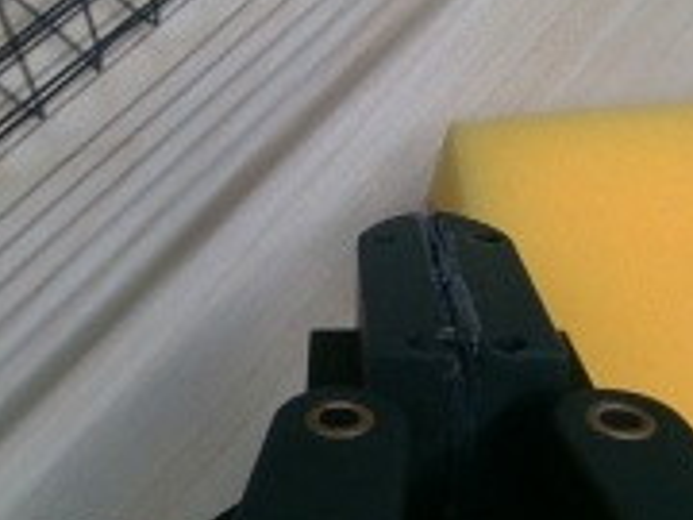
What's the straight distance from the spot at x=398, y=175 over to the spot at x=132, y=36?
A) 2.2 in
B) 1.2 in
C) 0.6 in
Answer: A
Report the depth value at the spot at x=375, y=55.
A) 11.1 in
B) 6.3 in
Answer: B
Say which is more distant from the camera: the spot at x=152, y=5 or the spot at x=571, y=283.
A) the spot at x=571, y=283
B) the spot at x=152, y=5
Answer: B
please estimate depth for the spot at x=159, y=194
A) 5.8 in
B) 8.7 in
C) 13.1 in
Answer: A
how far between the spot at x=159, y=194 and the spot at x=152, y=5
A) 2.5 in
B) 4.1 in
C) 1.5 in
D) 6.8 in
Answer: C
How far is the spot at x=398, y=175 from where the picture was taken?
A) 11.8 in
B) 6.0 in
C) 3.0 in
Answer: B
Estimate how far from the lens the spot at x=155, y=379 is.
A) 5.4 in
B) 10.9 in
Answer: A
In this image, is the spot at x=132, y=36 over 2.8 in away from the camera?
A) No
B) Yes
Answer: B
